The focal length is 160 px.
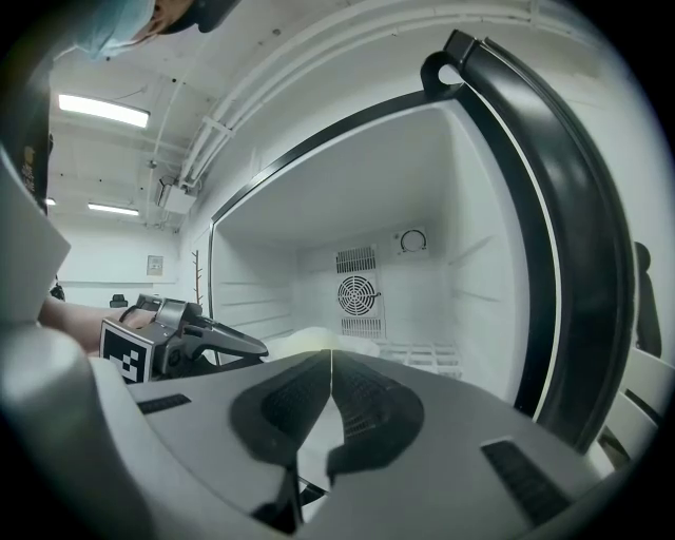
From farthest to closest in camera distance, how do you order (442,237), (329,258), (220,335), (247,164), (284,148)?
1. (247,164)
2. (284,148)
3. (329,258)
4. (442,237)
5. (220,335)

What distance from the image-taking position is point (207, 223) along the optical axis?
209.1cm

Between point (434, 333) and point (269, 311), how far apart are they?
327mm

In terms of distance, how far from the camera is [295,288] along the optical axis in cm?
40.1

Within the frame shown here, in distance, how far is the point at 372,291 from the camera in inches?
11.61

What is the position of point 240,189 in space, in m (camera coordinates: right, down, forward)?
(-0.132, -0.118, 0.198)

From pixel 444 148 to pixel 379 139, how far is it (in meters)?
0.058

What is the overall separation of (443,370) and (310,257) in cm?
33.6

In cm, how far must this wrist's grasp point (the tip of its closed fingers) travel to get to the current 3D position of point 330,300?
24.4

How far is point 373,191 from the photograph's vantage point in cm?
18.5

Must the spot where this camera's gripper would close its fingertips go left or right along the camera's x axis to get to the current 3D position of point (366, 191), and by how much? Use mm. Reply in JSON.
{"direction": "right", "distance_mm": 50}

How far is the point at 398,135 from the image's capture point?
0.339 ft

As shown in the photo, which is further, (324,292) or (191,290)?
(191,290)

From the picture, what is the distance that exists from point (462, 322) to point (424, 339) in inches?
4.22

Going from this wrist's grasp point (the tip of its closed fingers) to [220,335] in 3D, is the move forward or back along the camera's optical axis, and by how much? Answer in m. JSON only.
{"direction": "forward", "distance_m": 0.050}

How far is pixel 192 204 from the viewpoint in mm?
2353

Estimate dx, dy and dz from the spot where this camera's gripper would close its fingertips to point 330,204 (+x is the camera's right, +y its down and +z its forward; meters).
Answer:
(0.004, -0.146, 0.107)

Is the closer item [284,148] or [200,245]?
[284,148]

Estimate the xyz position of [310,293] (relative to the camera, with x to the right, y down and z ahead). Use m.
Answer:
(-0.053, 0.056, 0.381)

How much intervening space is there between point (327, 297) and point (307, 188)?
240 mm

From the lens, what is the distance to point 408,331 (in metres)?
0.260

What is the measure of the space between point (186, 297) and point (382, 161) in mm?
4125

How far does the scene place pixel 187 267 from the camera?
269.5 cm

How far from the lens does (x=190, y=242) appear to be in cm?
263.7

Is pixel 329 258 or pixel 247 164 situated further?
pixel 247 164

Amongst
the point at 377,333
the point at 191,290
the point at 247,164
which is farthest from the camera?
the point at 191,290

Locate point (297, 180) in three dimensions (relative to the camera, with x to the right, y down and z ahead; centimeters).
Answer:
(-3.8, -10.0, 16.2)
